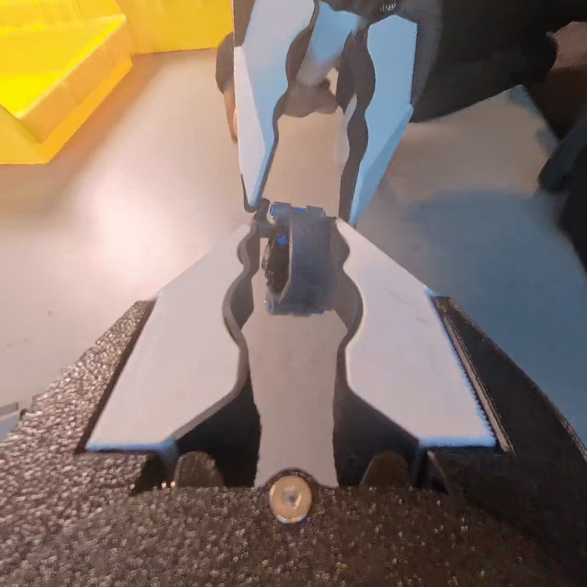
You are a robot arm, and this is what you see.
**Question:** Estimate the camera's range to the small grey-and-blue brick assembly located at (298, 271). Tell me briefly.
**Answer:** Roughly 14.0 cm.

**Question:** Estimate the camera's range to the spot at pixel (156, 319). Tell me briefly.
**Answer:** Roughly 9.0 cm.

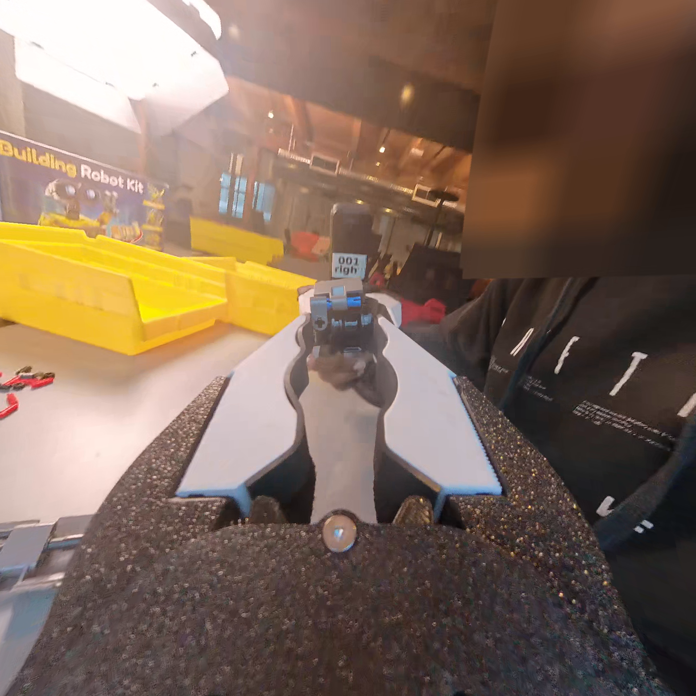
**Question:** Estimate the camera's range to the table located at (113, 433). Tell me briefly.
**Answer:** Roughly 24.5 cm.

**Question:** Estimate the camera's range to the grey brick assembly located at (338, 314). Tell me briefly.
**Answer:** Roughly 13.3 cm.

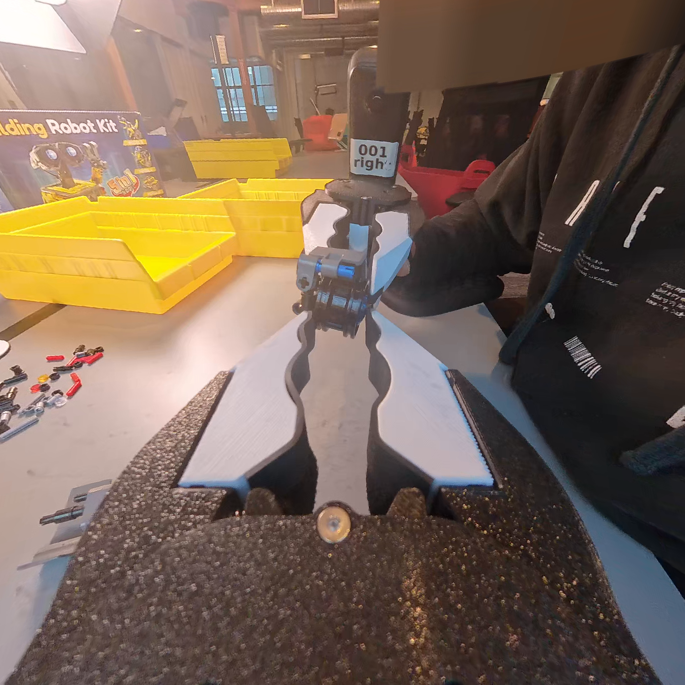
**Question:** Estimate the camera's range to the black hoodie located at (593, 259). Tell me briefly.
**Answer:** Roughly 19.4 cm.

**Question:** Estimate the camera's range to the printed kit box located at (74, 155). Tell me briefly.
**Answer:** Roughly 49.3 cm.

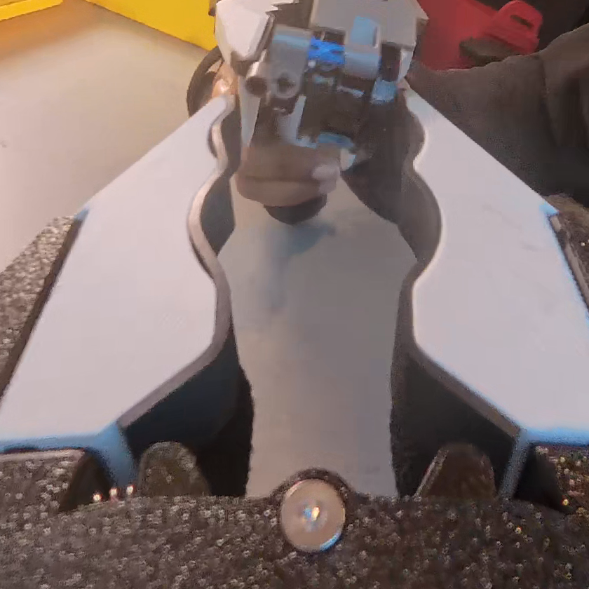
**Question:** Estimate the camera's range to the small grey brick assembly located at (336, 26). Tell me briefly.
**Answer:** Roughly 11.5 cm.

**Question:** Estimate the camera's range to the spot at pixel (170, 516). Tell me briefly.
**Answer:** Roughly 5.9 cm.

